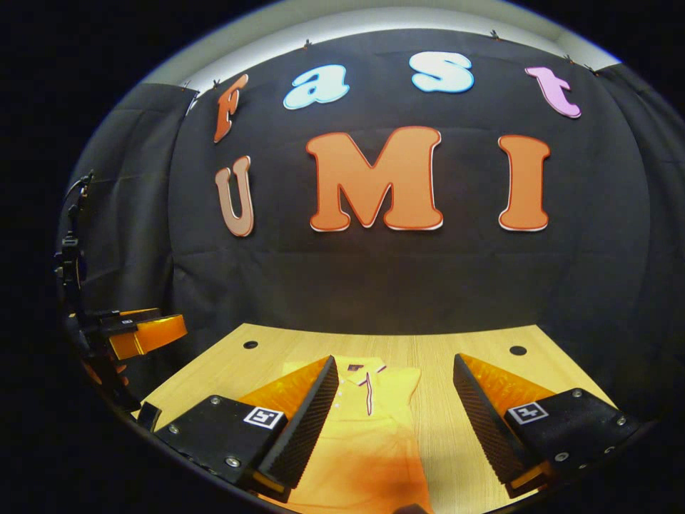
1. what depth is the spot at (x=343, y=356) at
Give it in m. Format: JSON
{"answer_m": 0.562}
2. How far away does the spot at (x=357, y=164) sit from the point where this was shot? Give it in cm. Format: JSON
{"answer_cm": 52.9}
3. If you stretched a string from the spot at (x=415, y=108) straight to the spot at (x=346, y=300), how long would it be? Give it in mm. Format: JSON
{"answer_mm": 638}
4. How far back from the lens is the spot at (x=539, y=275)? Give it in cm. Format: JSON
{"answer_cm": 47.8}
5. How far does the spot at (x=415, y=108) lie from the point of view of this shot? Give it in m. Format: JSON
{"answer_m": 0.443}
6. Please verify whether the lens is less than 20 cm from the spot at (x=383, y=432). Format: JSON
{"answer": false}
